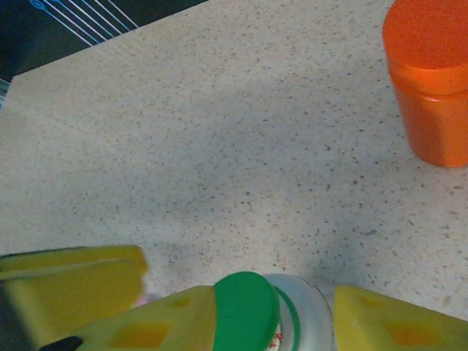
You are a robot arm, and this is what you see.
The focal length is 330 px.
the tilted green cap near <243, 319> up/down offset (gripper frame) (inches; use signs: + is up): -1.2
hand move to the orange lid near <452, 27> (inches; count right and up and forward as positive): 2.8, 2.7, 2.9
left or right the tilted green cap near <243, 319>: left
